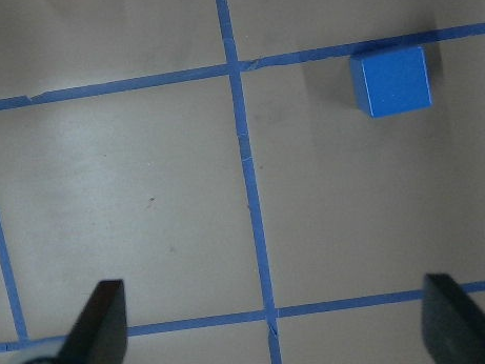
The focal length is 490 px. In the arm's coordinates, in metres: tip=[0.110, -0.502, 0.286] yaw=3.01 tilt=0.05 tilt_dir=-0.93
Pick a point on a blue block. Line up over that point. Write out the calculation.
Blue block: at (390, 77)
Where the gripper would land: (259, 149)
Error right in the picture: about 0.104 m
Error up in the picture: about 0.065 m
Picture right, in the arm's axes = (cos(yaw), sin(yaw)) = (cos(3.01), sin(3.01)) = (-0.991, 0.131)
Picture up, in the arm's axes = (-sin(yaw), cos(yaw)) = (-0.131, -0.991)
Move = error right * picture right + error up * picture up = 0.104 * (-0.991, 0.131) + 0.065 * (-0.131, -0.991) = (-0.112, -0.051) m
New position = tip + move = (0.110, -0.502) + (-0.112, -0.051) = (-0.002, -0.553) m
Distance to move = sqrt((-0.112)^2 + (-0.051)^2) = 0.123 m
Lined up already (within 0.02 m)? 0.123 >= 0.02, so no
